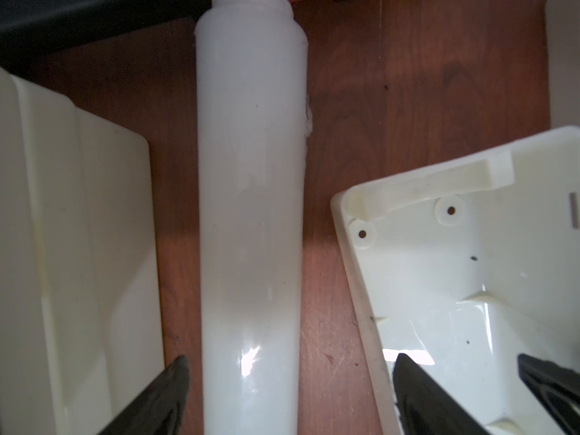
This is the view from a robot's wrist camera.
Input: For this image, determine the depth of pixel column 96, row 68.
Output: Around 0.163 metres.
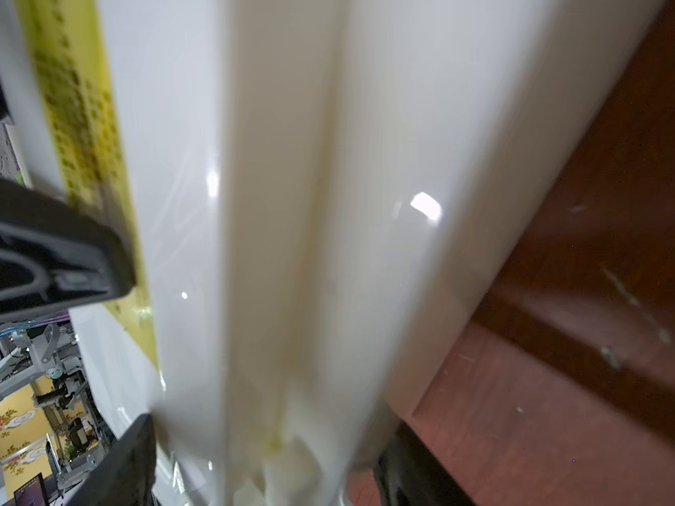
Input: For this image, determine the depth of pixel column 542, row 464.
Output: Around 0.116 metres.
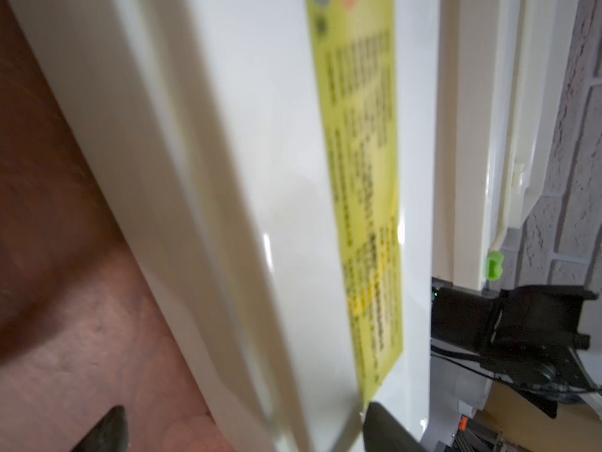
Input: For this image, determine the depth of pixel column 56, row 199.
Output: Around 0.092 metres.
